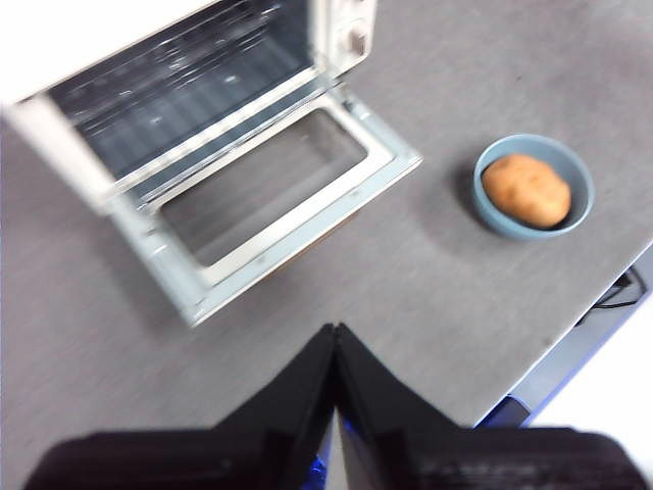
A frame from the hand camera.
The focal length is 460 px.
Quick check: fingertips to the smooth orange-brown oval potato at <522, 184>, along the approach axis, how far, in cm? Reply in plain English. For the fingertips to be even with the smooth orange-brown oval potato at <522, 184>, the arm must advance 36.7 cm.
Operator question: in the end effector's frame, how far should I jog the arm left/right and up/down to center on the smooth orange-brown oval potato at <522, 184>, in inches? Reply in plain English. To center the smooth orange-brown oval potato at <522, 184> on the tool axis, the gripper moves 7.6 in right and 1.5 in down.
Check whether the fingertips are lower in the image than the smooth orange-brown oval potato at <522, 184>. Yes.
